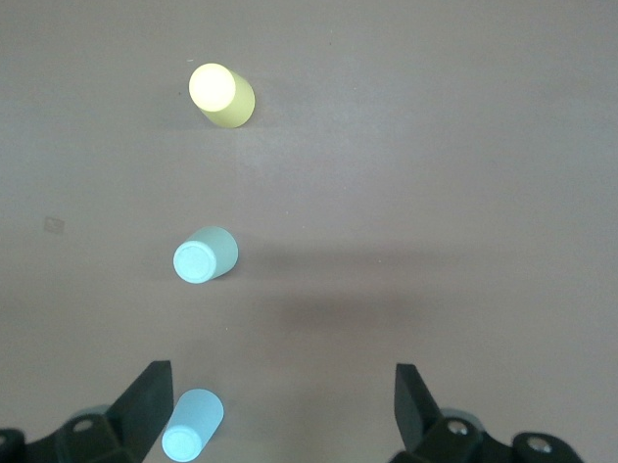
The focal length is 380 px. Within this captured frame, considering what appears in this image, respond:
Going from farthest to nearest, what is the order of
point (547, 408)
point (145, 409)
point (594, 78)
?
1. point (547, 408)
2. point (594, 78)
3. point (145, 409)

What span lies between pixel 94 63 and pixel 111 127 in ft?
0.300

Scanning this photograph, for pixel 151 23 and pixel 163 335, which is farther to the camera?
pixel 163 335

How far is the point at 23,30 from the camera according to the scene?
0.536 metres

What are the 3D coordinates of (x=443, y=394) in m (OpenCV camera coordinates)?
(0.210, 0.256, 0.584)

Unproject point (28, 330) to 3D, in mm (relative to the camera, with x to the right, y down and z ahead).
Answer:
(-443, 157, 597)

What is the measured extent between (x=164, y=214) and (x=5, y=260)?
0.862 feet

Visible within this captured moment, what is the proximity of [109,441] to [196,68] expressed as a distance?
53.0cm

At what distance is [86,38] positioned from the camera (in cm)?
53.4

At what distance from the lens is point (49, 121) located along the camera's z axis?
55.2 cm

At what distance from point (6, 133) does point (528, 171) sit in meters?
0.759

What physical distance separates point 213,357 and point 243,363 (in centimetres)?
4.7

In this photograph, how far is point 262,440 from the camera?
23.90 inches

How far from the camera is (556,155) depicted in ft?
1.737

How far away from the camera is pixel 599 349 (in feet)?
1.851

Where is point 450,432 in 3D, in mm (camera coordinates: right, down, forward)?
(39, 55, 102)

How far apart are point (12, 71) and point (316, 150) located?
0.450 metres

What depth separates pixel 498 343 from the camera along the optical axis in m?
0.569

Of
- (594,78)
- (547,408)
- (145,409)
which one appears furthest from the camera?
(547,408)

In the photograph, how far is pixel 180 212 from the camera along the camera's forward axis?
0.563 meters

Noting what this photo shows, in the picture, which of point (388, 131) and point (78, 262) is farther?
point (78, 262)

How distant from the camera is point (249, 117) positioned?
540 mm
